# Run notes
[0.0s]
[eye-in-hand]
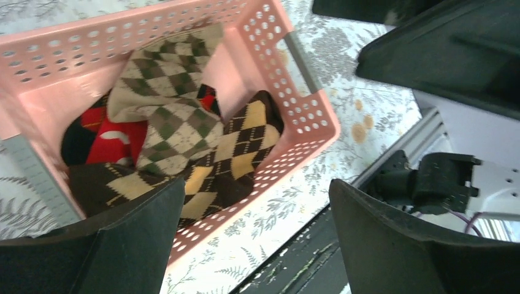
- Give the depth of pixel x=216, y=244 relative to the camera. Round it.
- It's roughly 32 cm from the lens.
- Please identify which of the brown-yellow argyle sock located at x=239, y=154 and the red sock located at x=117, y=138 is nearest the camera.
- The red sock, by the look of it.
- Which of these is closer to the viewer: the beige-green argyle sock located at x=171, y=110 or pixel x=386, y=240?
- It looks like pixel x=386, y=240 is nearer.
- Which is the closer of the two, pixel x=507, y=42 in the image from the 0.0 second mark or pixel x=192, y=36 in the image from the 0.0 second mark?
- Pixel x=507, y=42 in the image from the 0.0 second mark, I think.
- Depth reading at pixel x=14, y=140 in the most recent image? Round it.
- Close to 18 cm.
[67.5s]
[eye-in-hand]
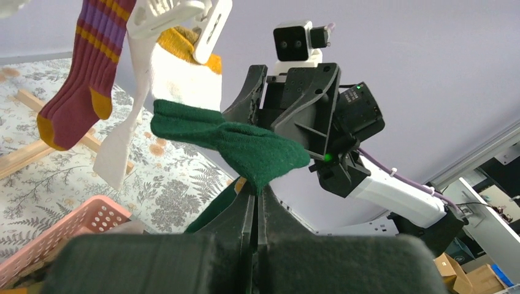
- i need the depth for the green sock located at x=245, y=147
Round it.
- The camera is 14 cm from the green sock located at x=245, y=147.
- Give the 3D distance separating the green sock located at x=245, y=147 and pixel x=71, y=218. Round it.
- Somewhere around 38 cm.
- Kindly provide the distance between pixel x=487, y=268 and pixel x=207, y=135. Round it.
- About 419 cm.
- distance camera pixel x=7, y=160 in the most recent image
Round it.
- 42 cm.
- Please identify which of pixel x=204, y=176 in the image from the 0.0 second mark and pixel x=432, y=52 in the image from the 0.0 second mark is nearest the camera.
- Pixel x=432, y=52 in the image from the 0.0 second mark is closer to the camera.
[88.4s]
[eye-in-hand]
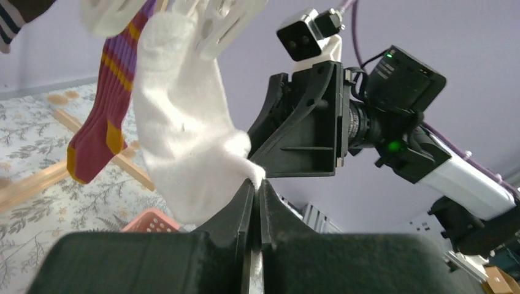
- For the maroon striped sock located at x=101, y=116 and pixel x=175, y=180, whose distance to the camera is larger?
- It would be the maroon striped sock located at x=101, y=116.
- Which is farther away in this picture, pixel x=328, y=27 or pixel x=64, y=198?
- Farther: pixel x=64, y=198
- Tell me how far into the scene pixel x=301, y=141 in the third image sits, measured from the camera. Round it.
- Roughly 22 cm.
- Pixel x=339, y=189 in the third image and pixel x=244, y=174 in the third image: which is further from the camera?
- Pixel x=339, y=189 in the third image lies farther out.
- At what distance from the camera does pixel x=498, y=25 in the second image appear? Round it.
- I'd say 57 cm.
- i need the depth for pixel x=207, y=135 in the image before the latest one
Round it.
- Pixel x=207, y=135 in the image before the latest one sits about 15 cm away.
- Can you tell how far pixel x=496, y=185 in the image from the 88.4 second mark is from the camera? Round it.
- Close to 39 cm.
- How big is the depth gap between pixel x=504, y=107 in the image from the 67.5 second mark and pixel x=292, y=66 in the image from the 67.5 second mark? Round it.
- 31 cm behind.
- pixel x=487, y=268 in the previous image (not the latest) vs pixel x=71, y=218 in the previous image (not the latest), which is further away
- Pixel x=487, y=268 in the previous image (not the latest) is more distant.
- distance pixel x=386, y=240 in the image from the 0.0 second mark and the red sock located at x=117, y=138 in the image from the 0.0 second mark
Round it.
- Looks like 26 cm.
